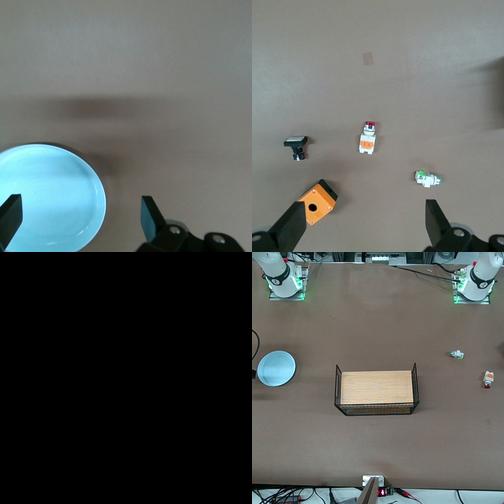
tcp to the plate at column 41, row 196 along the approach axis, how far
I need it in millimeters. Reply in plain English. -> About 132mm, forward only.
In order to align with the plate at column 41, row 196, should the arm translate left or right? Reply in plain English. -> Should be left.
